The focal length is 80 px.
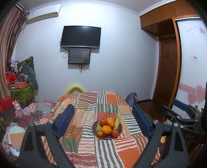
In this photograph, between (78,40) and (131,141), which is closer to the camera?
(131,141)

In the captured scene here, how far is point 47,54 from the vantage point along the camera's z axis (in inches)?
46.21

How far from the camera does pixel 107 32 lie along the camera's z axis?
4.512 ft

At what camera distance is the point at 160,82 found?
179.8cm

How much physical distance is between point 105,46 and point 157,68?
5.265 feet

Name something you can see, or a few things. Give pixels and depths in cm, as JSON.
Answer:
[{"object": "patchwork blanket", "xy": [90, 103], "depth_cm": 73.1}]

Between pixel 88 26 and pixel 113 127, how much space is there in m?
1.58

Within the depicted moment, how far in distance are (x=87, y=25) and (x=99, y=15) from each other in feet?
1.27

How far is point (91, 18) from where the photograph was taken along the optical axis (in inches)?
47.64

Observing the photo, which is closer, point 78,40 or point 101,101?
point 101,101

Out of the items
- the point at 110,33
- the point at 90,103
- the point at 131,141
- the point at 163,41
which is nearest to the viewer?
the point at 131,141

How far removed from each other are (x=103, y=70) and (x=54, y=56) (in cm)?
101.5

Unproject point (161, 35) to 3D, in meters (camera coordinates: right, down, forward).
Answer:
(1.608, -1.339, 1.487)

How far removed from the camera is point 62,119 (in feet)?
0.28

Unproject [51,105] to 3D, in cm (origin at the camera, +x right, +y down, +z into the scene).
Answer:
(-64.7, 28.0, 79.5)

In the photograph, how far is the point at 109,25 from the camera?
134.3 cm

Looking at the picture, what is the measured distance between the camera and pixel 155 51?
1819mm

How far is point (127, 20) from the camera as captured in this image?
1388 millimetres
